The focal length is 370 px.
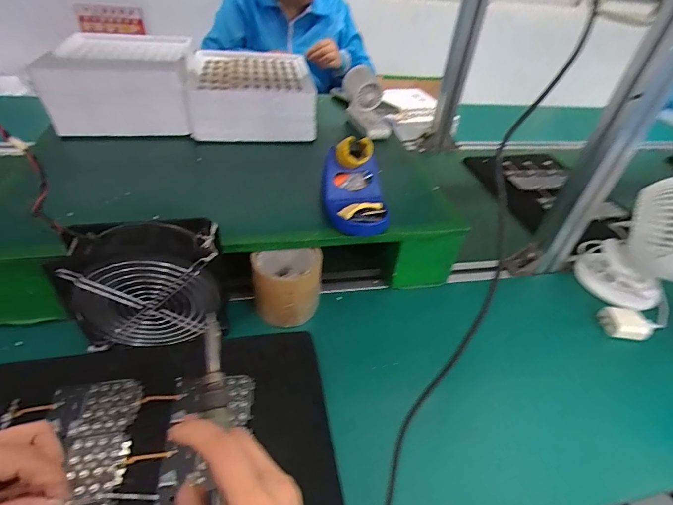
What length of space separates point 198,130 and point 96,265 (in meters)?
0.35

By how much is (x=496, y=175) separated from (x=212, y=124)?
601 mm

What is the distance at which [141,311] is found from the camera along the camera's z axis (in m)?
0.40

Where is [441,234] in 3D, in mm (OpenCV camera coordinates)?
(140, -23, 495)

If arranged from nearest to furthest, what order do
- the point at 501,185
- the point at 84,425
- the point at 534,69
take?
the point at 84,425 < the point at 501,185 < the point at 534,69

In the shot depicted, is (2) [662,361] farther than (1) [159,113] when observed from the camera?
No

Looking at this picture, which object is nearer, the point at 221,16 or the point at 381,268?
the point at 381,268

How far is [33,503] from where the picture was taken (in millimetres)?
242

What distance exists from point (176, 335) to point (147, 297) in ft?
0.23

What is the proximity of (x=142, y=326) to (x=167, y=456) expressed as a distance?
0.460 feet

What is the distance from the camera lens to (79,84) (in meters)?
0.55

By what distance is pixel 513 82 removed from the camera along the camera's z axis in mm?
1196

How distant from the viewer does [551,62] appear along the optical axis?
117.0 cm

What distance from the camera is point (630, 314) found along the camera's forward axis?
513 millimetres

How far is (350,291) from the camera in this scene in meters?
0.55

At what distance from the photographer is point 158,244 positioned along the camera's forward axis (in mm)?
358

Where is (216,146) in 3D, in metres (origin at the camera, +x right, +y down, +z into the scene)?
(-0.206, -0.182, 0.637)

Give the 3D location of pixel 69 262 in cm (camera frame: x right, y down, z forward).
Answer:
(-25.3, 1.0, 35.3)

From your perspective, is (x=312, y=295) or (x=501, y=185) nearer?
(x=312, y=295)

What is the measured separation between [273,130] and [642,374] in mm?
639

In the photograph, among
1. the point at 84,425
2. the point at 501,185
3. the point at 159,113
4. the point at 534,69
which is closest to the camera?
the point at 84,425

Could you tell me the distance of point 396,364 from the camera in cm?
55.1

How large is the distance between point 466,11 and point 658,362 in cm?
64.2
